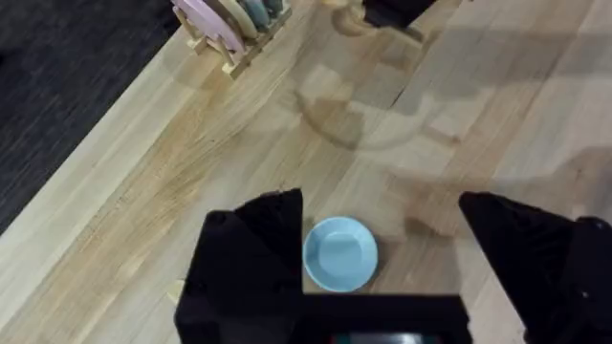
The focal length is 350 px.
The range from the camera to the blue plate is 37.7 cm.
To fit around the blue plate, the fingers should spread 7.7 cm.
